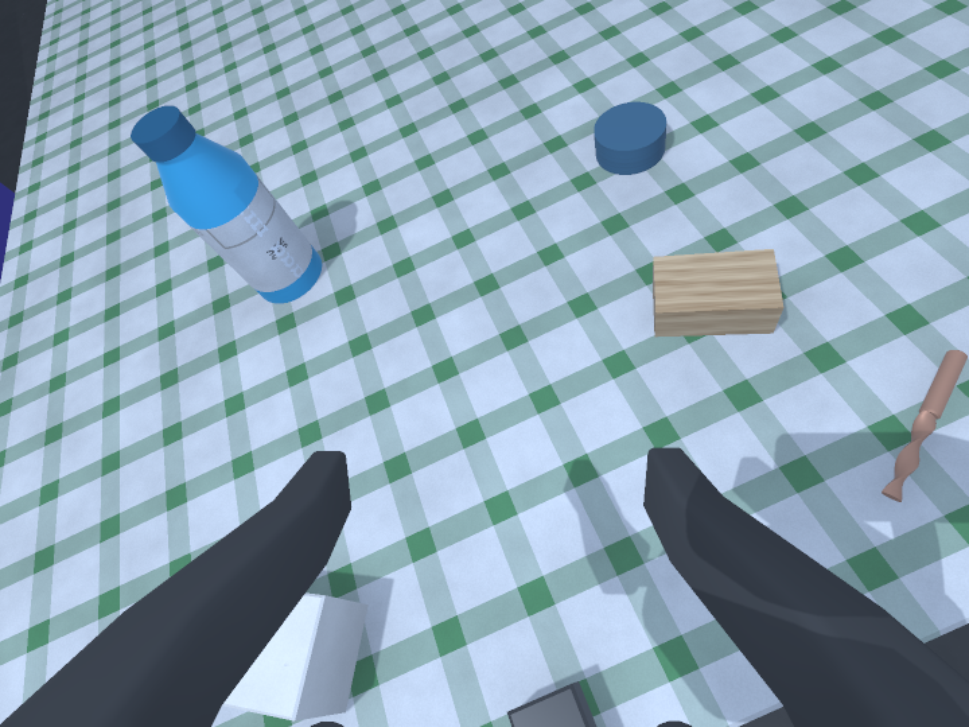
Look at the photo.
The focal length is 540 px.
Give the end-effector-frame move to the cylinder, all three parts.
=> Approximately 91 millimetres to the right, 101 millimetres up and 272 millimetres forward.
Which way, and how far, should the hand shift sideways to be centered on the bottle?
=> It's 159 millimetres to the left.
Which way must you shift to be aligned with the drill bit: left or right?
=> Hmm, right.
